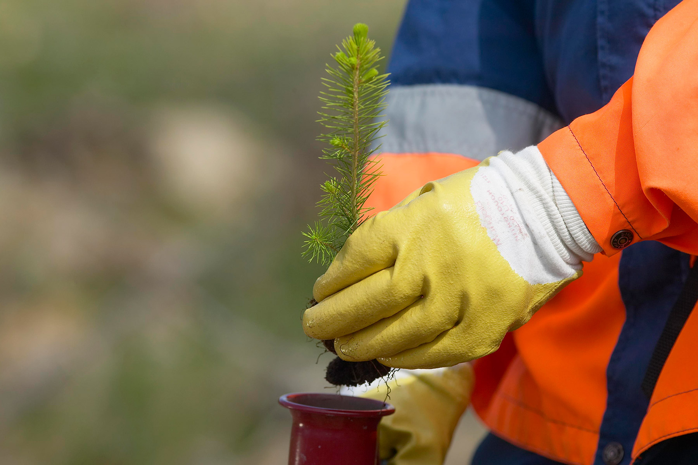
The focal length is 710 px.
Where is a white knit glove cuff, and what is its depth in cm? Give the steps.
Location: (532, 217)
Edge pixels: (491, 158), (571, 275)
Size in pixels = √((571 - 491)² + (275 - 158)²) = 142 px
Actual size ≈ 9.0 cm
Distance = focal length · actual size / size in pixels = 710 · 9.0 / 142 = 45.0 cm
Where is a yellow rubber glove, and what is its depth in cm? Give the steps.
Location: (441, 274)
Edge pixels: (311, 336), (573, 207)
Size in pixels = √((573 - 311)² + (336 - 207)²) = 292 px
Actual size ≈ 18.5 cm
Distance = focal length · actual size / size in pixels = 710 · 18.5 / 292 = 45.0 cm
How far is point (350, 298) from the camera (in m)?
0.45
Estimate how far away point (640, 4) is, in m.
0.52
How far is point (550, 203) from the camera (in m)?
0.45
